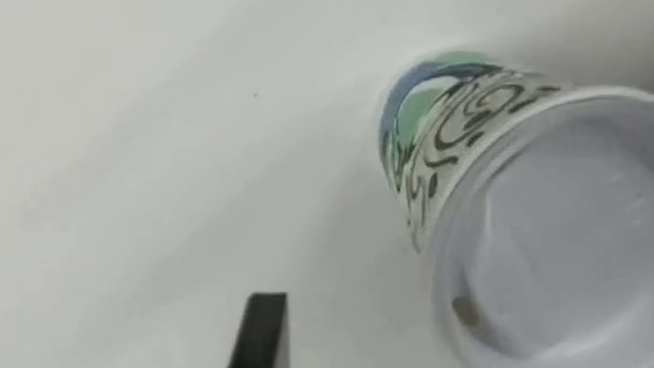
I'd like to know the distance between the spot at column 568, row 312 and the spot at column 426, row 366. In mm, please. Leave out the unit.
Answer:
148
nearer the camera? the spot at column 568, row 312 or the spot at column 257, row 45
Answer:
spot at column 568, row 312
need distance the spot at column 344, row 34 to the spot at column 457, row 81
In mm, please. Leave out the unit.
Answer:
60
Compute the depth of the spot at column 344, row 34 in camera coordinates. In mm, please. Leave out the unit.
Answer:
308
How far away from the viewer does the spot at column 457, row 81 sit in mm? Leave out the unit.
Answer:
265
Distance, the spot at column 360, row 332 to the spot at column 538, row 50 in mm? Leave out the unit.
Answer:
137
